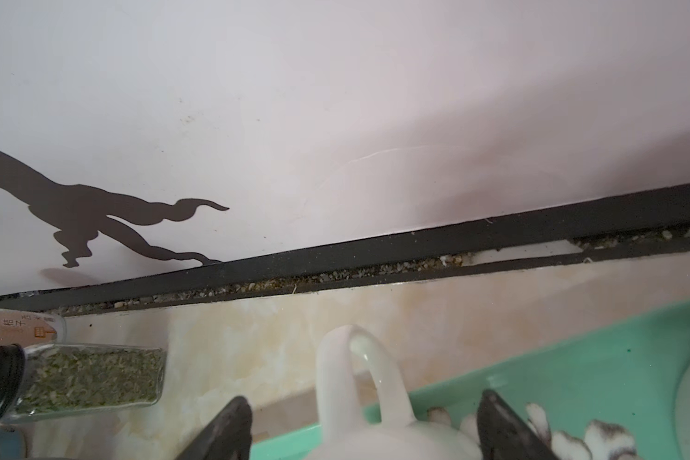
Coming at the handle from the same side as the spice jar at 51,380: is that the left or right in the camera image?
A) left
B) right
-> A
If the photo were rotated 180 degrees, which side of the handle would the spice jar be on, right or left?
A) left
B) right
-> B
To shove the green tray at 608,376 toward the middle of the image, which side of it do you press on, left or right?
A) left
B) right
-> B
